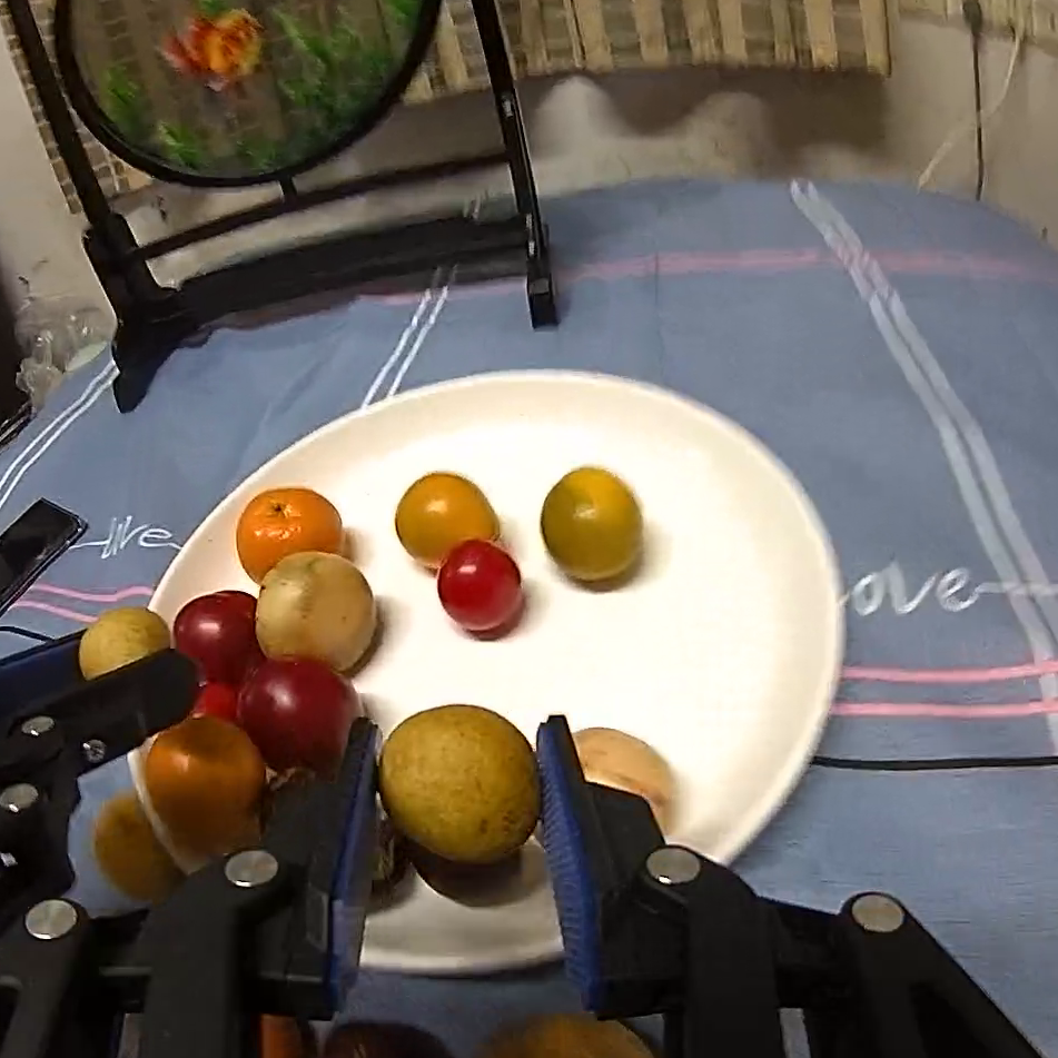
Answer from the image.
[request] Told to pick the object farther right in the photo, which should the robot choose: the red tomato located at (475,579) or the orange located at (290,518)?
[reply] The red tomato
[request] If the orange located at (290,518) were spun around to face directly away from the yellow fruit located at (593,529), which side of the picture would it be facing, left or right?
[reply] Left
